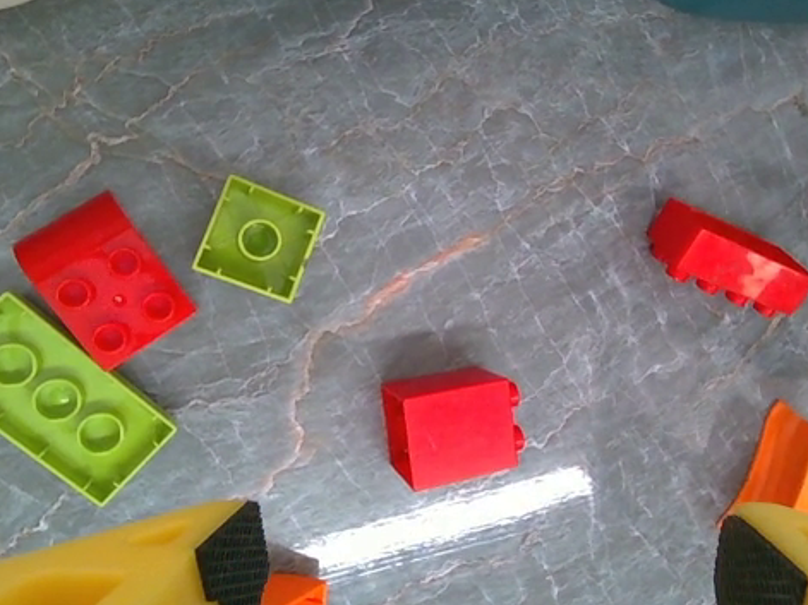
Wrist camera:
Looking through the camera, the green square at column 259, row 239 is about 0.214 metres away.
Side to side, the width of the green square at column 259, row 239 is about 0.031 metres.
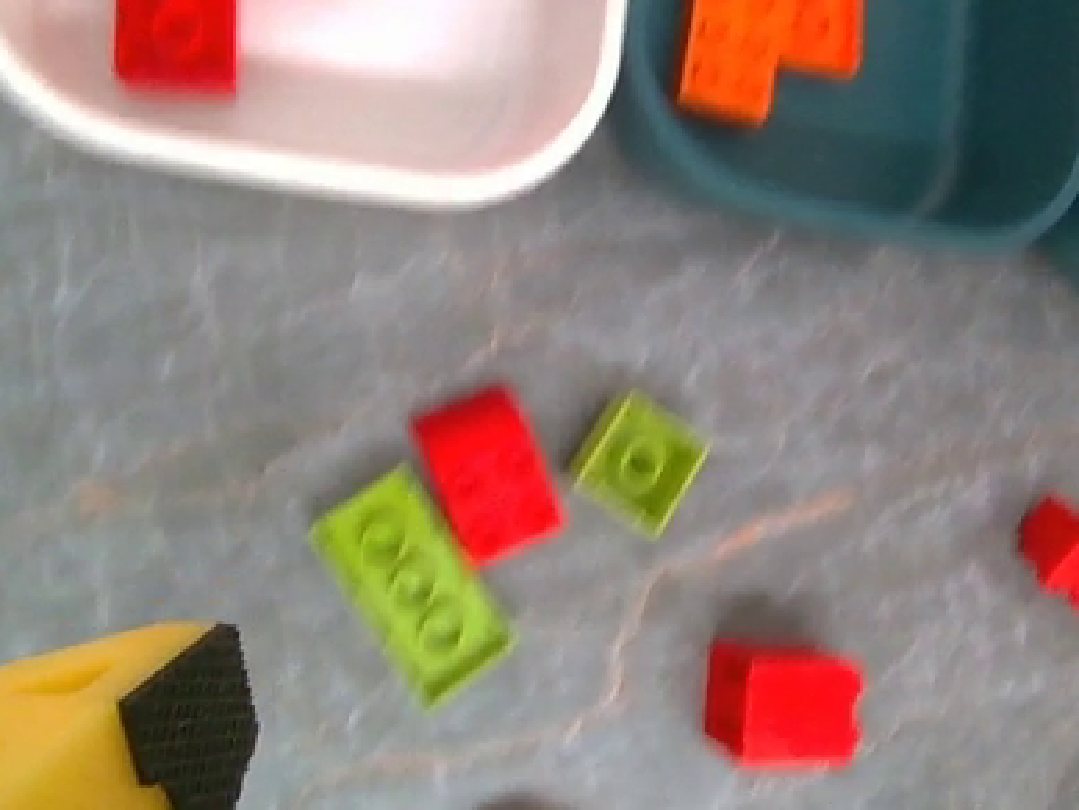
Looking through the camera, the lime brick at column 398, row 561 is about 0.322 metres away.
Side to side, the width of the lime brick at column 398, row 561 is about 0.031 metres.
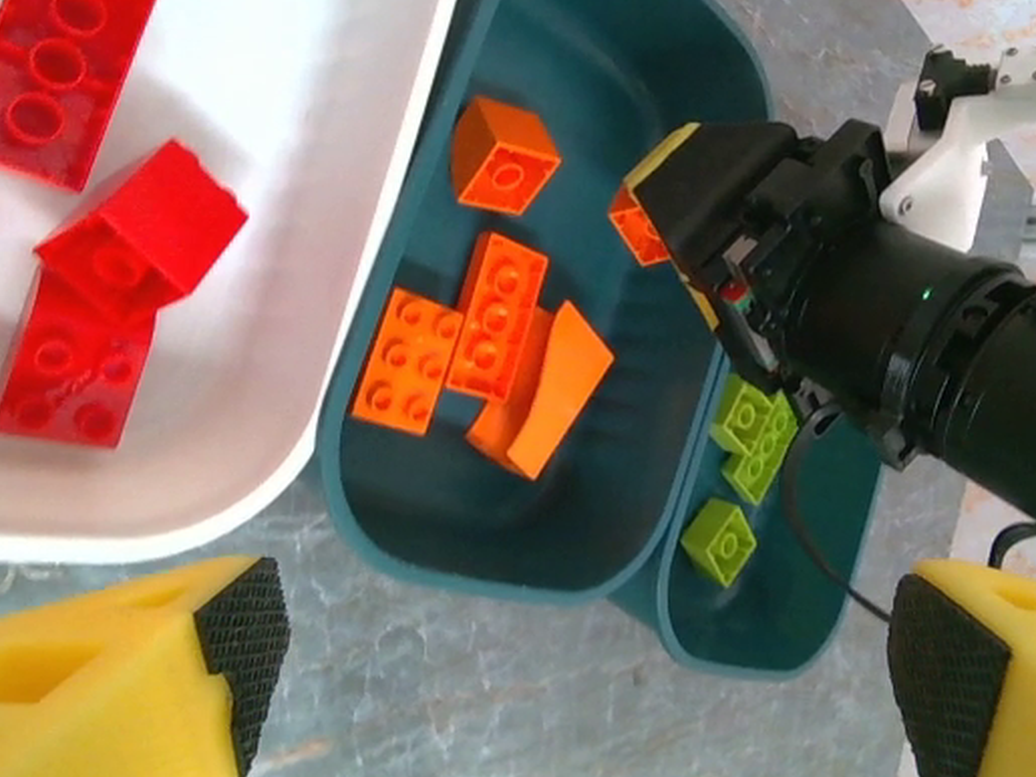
Looking through the camera, the orange brick at column 503, row 274 is about 0.326 metres away.
